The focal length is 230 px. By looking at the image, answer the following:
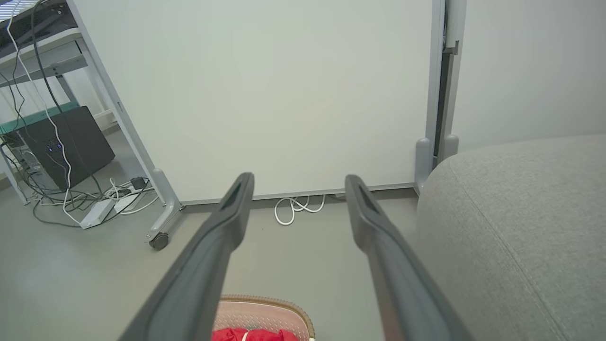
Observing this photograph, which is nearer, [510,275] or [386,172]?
[510,275]

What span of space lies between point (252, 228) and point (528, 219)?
773mm

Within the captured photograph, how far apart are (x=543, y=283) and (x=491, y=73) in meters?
0.605

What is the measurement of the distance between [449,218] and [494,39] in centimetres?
52.3

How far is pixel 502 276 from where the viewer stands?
0.233 meters

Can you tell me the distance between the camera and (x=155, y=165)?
0.896 m

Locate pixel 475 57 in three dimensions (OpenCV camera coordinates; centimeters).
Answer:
(45.4, -29.2, 57.9)

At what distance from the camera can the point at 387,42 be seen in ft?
1.935

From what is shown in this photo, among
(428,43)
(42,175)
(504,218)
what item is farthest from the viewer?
(42,175)

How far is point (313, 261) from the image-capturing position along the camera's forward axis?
2.266 ft

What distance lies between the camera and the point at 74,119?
1665mm

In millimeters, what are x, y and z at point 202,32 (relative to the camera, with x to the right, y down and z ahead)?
(-270, -382, 632)

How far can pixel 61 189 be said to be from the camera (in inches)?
58.15

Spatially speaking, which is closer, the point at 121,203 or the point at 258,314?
the point at 258,314

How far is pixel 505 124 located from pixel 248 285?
882 mm

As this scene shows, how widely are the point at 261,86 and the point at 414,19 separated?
0.438 m

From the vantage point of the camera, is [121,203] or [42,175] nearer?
[121,203]

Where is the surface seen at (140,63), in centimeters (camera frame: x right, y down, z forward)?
(-49.4, -32.9, 69.8)

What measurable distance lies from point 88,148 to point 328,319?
2.171 metres

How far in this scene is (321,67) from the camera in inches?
25.26

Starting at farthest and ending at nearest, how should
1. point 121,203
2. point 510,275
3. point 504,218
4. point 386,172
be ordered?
point 121,203 → point 386,172 → point 504,218 → point 510,275

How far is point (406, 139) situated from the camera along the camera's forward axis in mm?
716

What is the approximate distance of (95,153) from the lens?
1.816 metres
